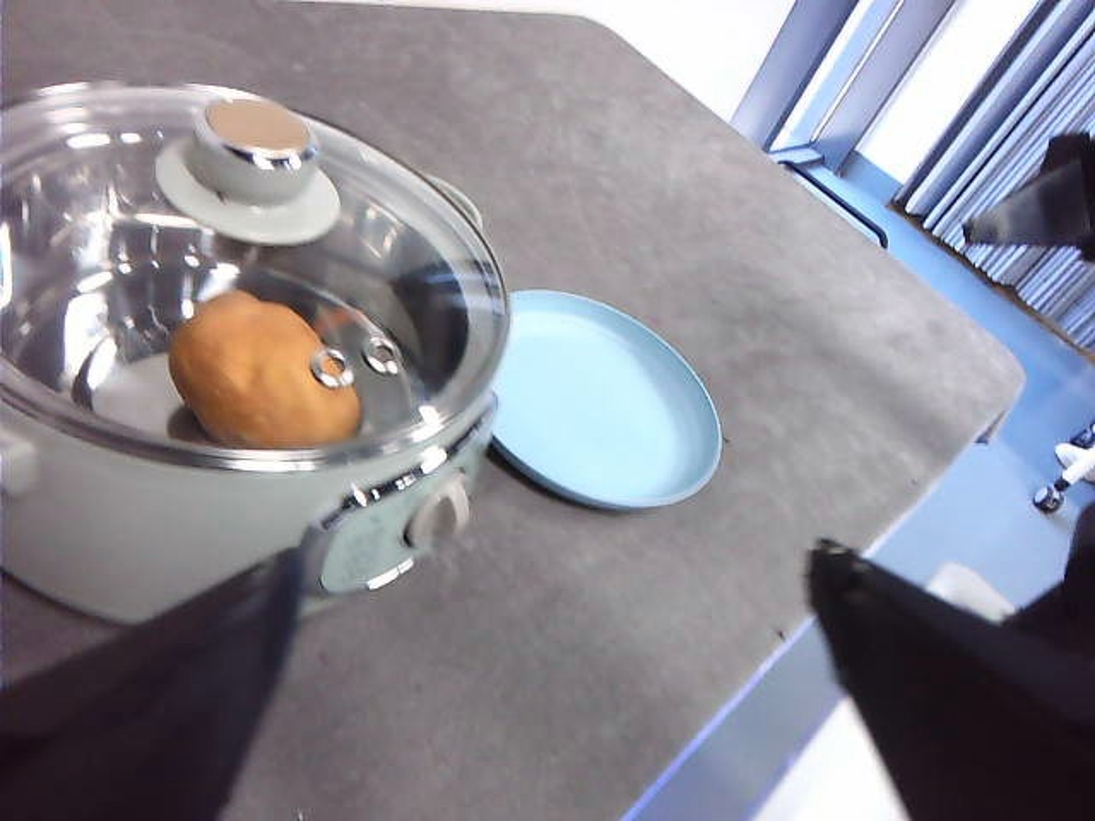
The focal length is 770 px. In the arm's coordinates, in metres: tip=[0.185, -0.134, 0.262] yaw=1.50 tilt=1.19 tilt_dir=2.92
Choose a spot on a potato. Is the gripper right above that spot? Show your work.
Potato: pixel (262, 370)
Where the gripper would land: below the picture
Gap right in the picture ≈ -0.083 m
Gap up in the picture ≈ 0.179 m
Picture right, in the arm's axes = (cos(yaw), sin(yaw)) = (cos(1.50), sin(1.50)) = (0.071, 0.997)
Picture up, in the arm's axes = (-sin(yaw), cos(yaw)) = (-0.997, 0.071)
Move = gap right · picture right + gap up · picture up = -0.083 · (0.071, 0.997) + 0.179 · (-0.997, 0.071) = (-0.184, -0.070) m
Target = tip + move = (0.185, -0.134) + (-0.184, -0.070) = (0.001, -0.204) m
Distance to move = √((-0.184)² + (-0.070)²) = 0.197 m
Lined up (within 0.02 m)? 0.197 ≥ 0.02, so no
